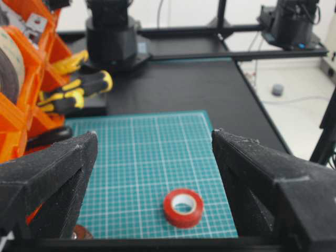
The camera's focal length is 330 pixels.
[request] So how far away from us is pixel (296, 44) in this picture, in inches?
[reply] Estimated at 35.7 in.
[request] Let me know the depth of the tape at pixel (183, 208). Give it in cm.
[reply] I'd estimate 52.1 cm.
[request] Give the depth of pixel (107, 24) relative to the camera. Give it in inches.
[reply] Around 32.2 in.
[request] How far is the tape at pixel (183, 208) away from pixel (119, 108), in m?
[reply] Looks like 0.286 m.
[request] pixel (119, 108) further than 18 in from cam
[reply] Yes
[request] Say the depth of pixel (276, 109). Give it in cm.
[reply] Its depth is about 190.5 cm.
